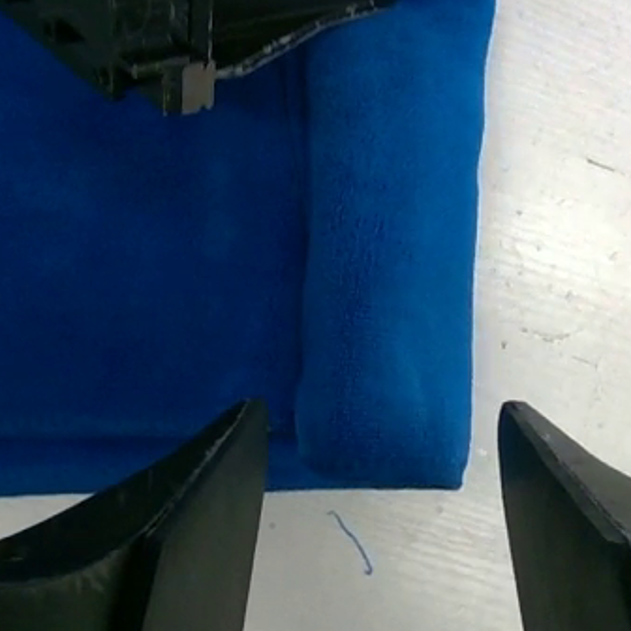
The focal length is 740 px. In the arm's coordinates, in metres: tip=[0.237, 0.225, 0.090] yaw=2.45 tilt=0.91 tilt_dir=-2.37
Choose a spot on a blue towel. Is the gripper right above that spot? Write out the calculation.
Blue towel: at (32, 277)
Where the gripper would land: (370, 410)
Offset right in the image ≈ -0.089 m
Offset up in the image ≈ 0.034 m
Image right, in the arm's axes = (cos(yaw), sin(yaw)) = (cos(2.45), sin(2.45)) = (-0.770, 0.638)
Image up, in the arm's axes = (-sin(yaw), cos(yaw)) = (-0.638, -0.770)
Move = offset right × image right + offset up × image up = -0.089 × (-0.770, 0.638) + 0.034 × (-0.638, -0.770) = (0.047, -0.083) m
Target = tip + move = (0.237, 0.225) + (0.047, -0.083) = (0.284, 0.142) m
Distance to move = √(0.047² + (-0.083)²) = 0.095 m
Lined up (within 0.02 m)? 0.095 ≥ 0.02, so no
